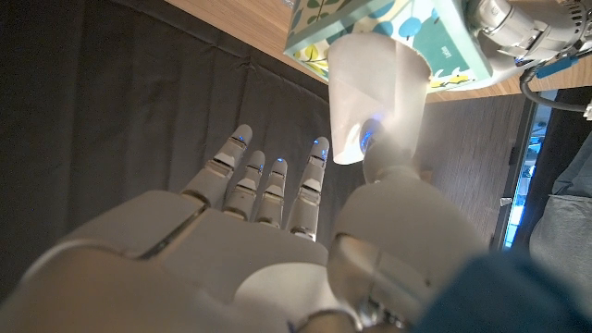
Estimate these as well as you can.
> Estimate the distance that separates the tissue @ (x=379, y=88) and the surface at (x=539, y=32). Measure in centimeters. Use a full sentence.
The straight-line distance between the tissue @ (x=379, y=88) and the surface at (x=539, y=32) is 14.7 cm.
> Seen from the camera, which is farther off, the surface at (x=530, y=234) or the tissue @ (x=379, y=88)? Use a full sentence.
From the camera's viewpoint, the farther of the surface at (x=530, y=234) and the tissue @ (x=379, y=88) is the surface at (x=530, y=234).
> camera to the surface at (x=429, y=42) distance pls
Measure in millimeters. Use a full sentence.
The distance from the camera to the surface at (x=429, y=42) is 118 mm.
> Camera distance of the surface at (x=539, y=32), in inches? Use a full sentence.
The surface at (x=539, y=32) is at a depth of 5.9 in.
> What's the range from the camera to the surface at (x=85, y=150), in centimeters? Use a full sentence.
The surface at (x=85, y=150) has a depth from the camera of 49.7 cm.
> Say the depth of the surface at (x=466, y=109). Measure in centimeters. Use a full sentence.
The camera sees the surface at (x=466, y=109) at a depth of 167.7 cm.
